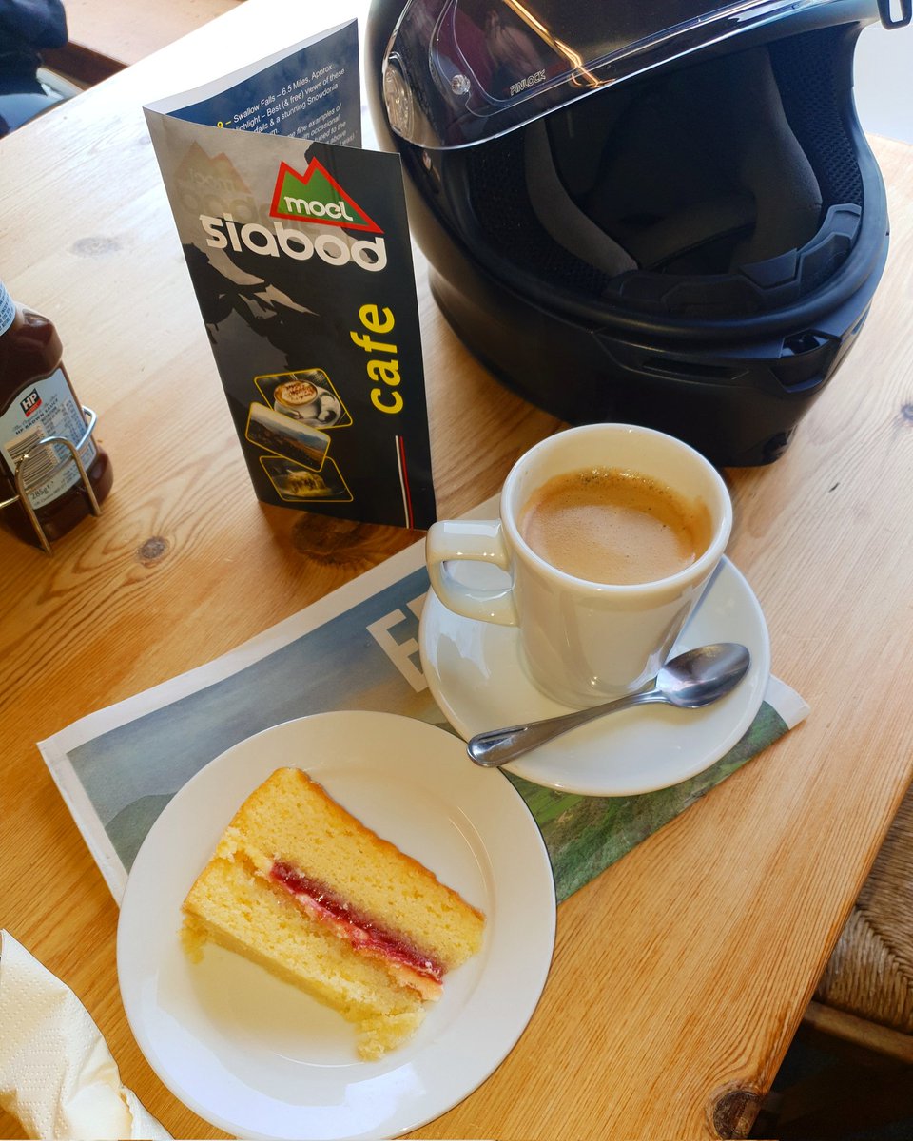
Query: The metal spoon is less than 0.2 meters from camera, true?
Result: no
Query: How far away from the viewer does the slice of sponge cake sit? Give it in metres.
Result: about 0.504 meters
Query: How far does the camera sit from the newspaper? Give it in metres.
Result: about 0.562 meters
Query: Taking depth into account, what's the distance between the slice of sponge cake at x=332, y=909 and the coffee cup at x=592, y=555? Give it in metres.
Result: about 0.173 meters
